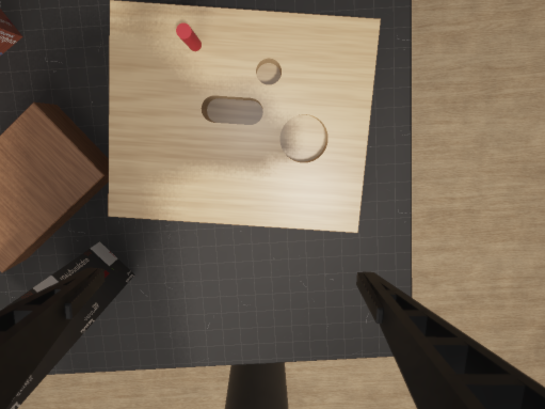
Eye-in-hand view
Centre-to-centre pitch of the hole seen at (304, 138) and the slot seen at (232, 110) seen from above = 6 centimetres
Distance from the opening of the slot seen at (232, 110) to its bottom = 3 centimetres
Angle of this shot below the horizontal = 79 degrees
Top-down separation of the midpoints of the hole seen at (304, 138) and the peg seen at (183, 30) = 11 centimetres
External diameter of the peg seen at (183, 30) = 1 centimetre
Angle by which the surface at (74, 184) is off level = 0 degrees
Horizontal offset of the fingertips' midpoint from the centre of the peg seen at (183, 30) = 13 centimetres
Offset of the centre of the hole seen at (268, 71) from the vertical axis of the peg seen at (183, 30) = 6 centimetres
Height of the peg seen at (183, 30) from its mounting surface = 4 centimetres
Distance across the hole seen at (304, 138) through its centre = 4 centimetres
